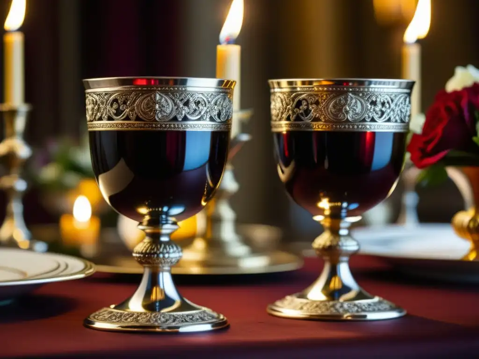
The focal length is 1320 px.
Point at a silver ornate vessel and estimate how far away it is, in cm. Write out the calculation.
Position in the image: (159, 183)
Edges: (155, 330), (159, 77)
Size in pixels = sqrt((159 - 155)^2 + (330 - 77)^2) = 253 px
Actual size ≈ 14.9 cm
Distance from the camera = focal length * actual size / size in pixels = 1320 * 14.9 / 253 = 77.7 cm
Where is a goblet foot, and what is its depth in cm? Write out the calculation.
Position in the image: (157, 292)
Edges: (154, 331), (163, 216)
Size in pixels = sqrt((163 - 154)^2 + (331 - 216)^2) = 115 px
Actual size ≈ 6.9 cm
Distance from the camera = focal length * actual size / size in pixels = 1320 * 6.9 / 115 = 79.2 cm
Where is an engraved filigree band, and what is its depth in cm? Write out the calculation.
Position in the image: (159, 109)
Edges: (86, 109), (231, 109)
Size in pixels = 231 - 86 = 145 px
Actual size ≈ 8.5 cm
Distance from the camera = focal length * actual size / size in pixels = 1320 * 8.5 / 145 = 77.4 cm
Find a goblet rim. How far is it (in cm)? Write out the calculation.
Position in the image: (157, 82)
Edges: (82, 80), (235, 82)
Size in pixels = sqrt((235 - 82)^2 + (82 - 80)^2) = 153 px
Actual size ≈ 8.9 cm
Distance from the camera = focal length * actual size / size in pixels = 1320 * 8.9 / 153 = 76.8 cm
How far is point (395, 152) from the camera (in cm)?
83.5
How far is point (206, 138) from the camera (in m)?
0.785
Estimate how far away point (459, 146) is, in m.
0.961
